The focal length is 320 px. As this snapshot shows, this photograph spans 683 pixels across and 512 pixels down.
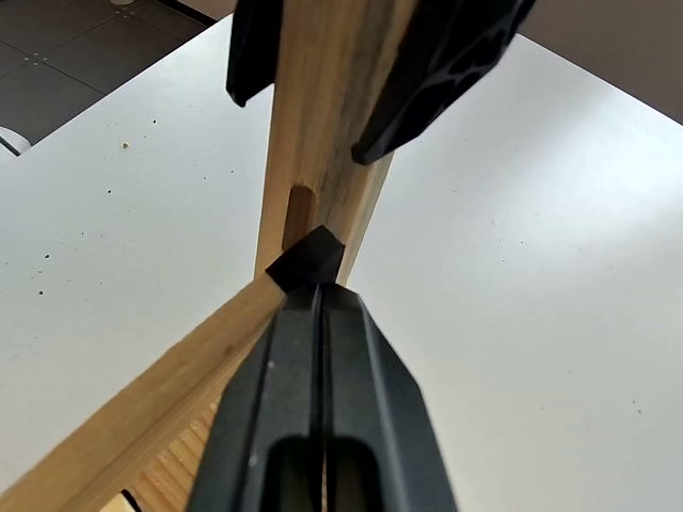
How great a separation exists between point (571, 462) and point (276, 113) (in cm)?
30.9

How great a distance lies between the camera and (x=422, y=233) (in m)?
0.312

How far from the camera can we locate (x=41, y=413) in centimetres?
18.1

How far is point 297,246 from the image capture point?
0.350 feet

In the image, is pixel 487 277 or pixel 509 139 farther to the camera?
pixel 509 139

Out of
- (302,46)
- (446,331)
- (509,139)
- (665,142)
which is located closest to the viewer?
(302,46)

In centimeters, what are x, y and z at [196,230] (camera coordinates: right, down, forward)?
(-10.6, -3.5, 25.7)

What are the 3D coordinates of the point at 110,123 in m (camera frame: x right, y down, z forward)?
(-0.193, -0.133, 0.284)

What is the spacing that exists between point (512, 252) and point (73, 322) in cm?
37.3

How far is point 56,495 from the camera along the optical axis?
0.070 m

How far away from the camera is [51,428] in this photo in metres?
0.179

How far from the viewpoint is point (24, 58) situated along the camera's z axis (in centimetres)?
113.3

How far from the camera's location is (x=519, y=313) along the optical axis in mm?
295

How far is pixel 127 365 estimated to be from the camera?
203mm

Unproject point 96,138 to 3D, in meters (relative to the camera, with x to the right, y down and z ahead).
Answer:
(-0.198, -0.116, 0.274)

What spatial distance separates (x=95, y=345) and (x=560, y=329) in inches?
14.58

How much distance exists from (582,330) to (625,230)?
0.590 feet

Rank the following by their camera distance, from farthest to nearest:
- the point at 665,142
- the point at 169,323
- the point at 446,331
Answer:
the point at 665,142, the point at 446,331, the point at 169,323

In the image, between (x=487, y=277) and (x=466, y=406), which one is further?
(x=487, y=277)

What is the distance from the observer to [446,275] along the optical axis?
295 millimetres

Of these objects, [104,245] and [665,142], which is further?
[665,142]

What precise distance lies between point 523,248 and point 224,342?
338 millimetres

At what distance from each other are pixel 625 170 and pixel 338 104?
0.556 metres
